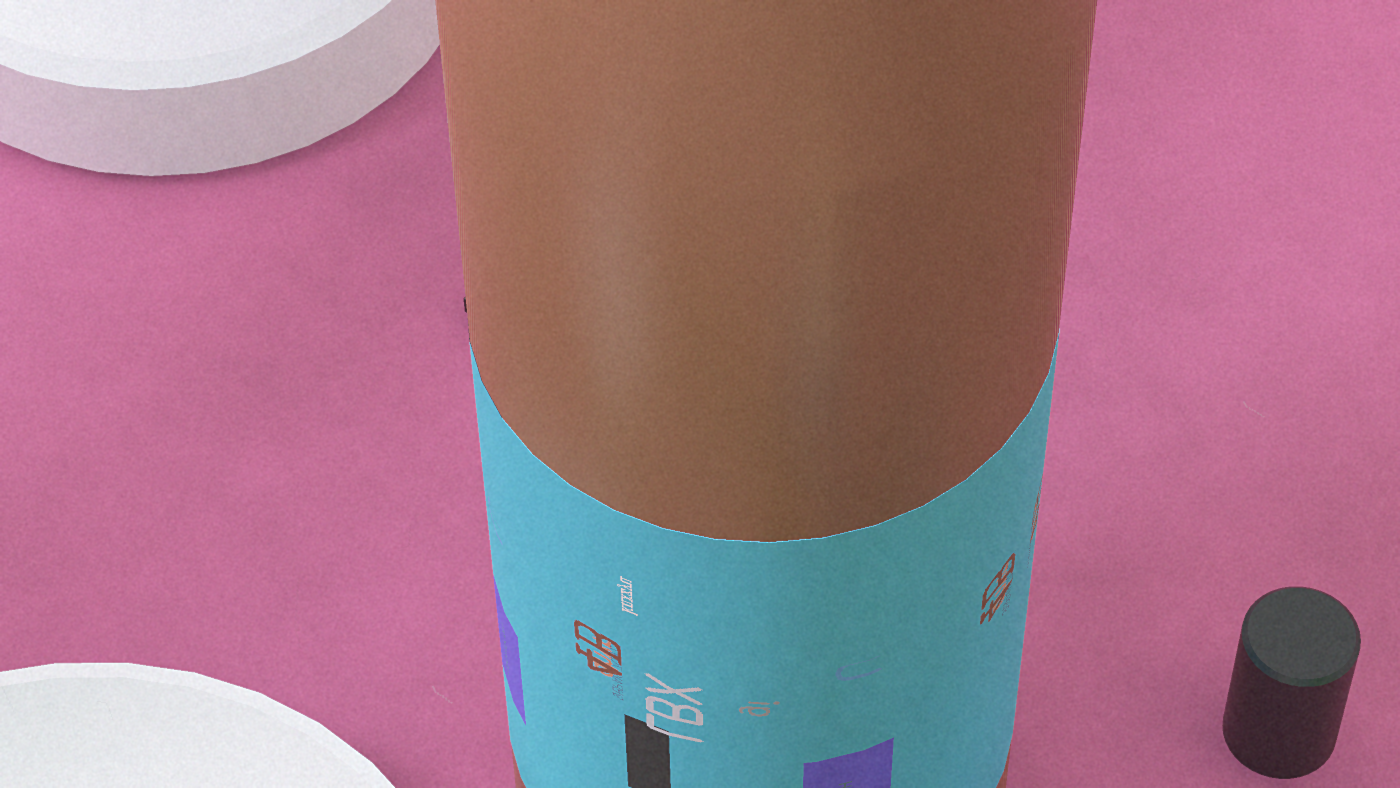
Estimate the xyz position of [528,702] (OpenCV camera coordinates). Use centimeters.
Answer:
(-2.8, 5.0, 59.0)

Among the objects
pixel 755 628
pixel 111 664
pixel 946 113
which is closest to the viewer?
pixel 946 113

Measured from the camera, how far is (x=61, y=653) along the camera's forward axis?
2.248ft

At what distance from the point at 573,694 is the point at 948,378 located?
0.10 m

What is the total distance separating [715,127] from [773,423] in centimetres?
5.7

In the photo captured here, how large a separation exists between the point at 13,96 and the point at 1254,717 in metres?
0.28

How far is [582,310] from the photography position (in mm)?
481

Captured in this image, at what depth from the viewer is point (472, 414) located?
71.7 centimetres

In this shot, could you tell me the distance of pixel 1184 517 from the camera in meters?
0.70

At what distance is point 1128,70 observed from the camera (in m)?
0.77

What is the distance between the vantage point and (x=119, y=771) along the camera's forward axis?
65.1 cm

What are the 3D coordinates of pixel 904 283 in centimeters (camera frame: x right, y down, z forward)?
(2.7, -1.4, 47.0)

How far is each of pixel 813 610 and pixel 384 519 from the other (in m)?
0.19

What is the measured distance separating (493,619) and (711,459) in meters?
0.20

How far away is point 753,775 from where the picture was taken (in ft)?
1.85

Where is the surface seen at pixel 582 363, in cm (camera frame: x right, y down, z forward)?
(-1.6, -0.4, 49.1)

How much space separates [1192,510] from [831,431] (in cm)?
22.4

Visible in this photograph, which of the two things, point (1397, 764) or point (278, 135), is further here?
point (278, 135)

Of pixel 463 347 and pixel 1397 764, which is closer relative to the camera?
pixel 1397 764

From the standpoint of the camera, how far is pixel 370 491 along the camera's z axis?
0.71m

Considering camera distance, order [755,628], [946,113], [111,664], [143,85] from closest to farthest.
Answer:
1. [946,113]
2. [755,628]
3. [111,664]
4. [143,85]

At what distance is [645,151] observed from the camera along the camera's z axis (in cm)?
45.0
